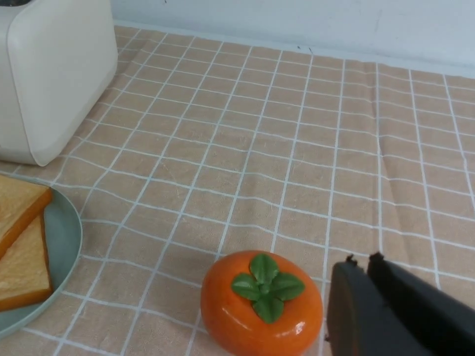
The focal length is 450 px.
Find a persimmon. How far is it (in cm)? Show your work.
Location: (261, 300)
Endpoints: (201, 303), (321, 303)
Apparent size = 321 - 201 = 120 px
Real size ~ 8.7 cm
Distance = focal length * real size / apparent size = 450 * 8.7 / 120 = 32.6 cm
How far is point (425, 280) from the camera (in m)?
0.40
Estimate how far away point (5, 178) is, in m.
0.43
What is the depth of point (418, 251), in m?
0.43
